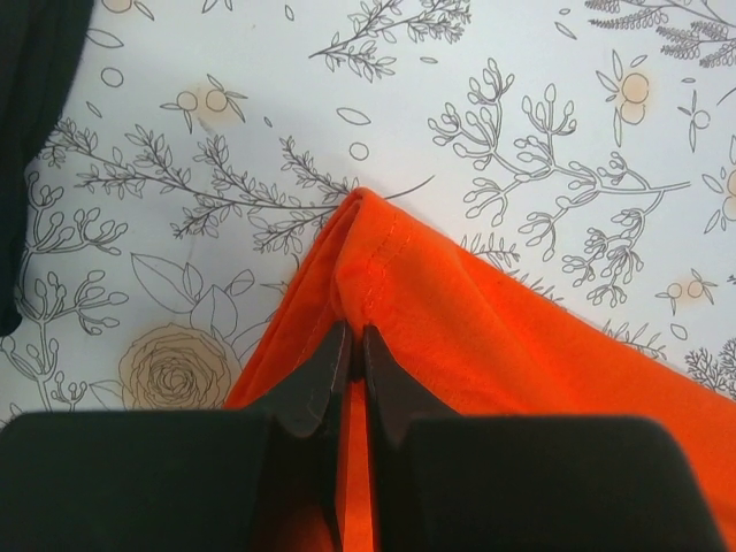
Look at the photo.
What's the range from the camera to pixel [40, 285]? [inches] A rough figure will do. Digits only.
6

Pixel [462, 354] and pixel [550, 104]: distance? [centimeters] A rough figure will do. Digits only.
9

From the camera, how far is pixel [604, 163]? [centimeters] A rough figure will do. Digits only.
16

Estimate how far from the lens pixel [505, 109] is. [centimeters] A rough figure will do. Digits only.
15

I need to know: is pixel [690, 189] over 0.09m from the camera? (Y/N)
Y

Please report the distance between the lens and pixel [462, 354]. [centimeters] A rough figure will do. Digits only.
16

